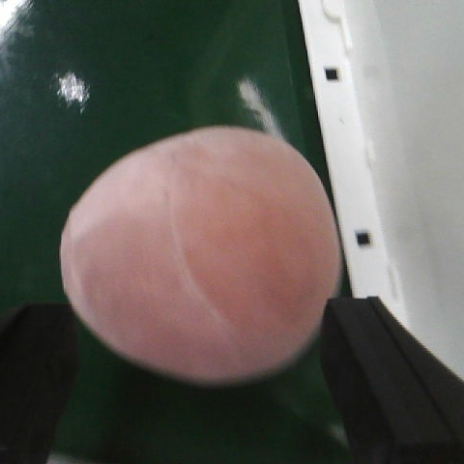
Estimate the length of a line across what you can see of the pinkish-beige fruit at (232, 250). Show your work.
True size ≈ 9.7 cm
Endpoints: (68, 296), (334, 223)
Size in the image = sqrt((334 - 68)^2 + (296 - 223)^2) = 276 px
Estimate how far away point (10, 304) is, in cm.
20.1
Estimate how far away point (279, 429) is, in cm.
20.6
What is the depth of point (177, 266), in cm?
14.6
